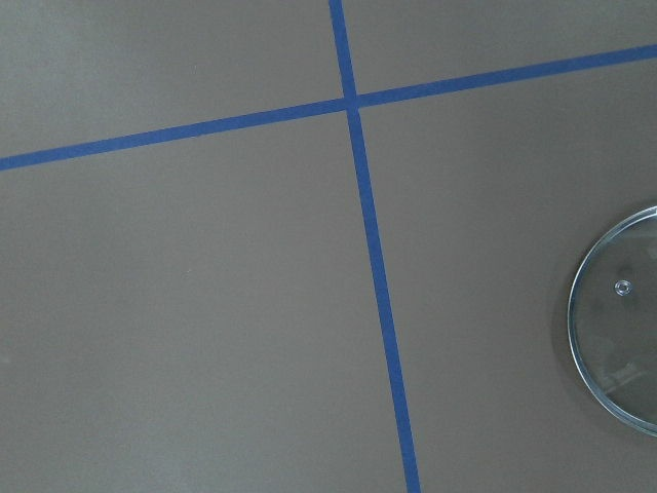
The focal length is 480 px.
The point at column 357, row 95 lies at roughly 37.5 cm from the camera.
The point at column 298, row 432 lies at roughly 37.5 cm from the camera.
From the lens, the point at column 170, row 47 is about 38.4 cm away.
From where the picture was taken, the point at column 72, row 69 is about 38.9 cm away.
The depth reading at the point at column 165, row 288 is 38.2 cm.
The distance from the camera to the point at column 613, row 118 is 36.3 cm.
